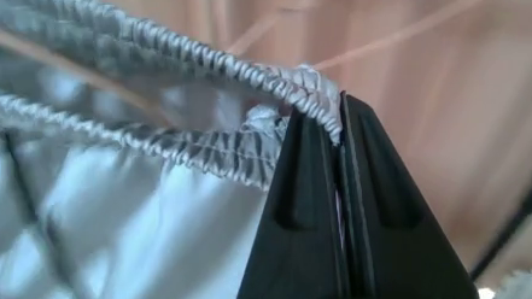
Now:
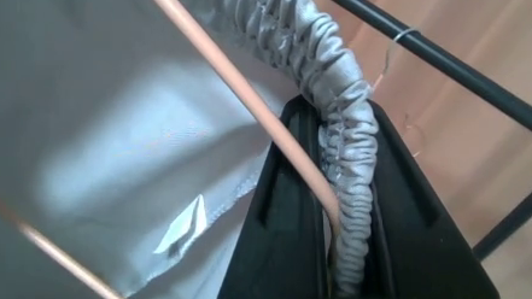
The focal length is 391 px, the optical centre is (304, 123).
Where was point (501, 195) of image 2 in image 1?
out of view
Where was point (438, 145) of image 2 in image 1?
out of view
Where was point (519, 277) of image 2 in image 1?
out of view
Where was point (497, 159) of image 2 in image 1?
out of view
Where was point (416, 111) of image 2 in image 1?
out of view
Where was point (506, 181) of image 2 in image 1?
out of view
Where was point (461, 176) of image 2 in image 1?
out of view
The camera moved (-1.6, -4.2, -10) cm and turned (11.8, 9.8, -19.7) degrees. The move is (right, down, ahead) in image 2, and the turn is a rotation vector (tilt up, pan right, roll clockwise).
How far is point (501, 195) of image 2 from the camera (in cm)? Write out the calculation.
Same point in image 1: out of view, so can't triangulate
Depth ≈ 80.8 cm
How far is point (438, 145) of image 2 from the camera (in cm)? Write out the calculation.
Same point in image 1: out of view, so can't triangulate
Depth ≈ 80.8 cm
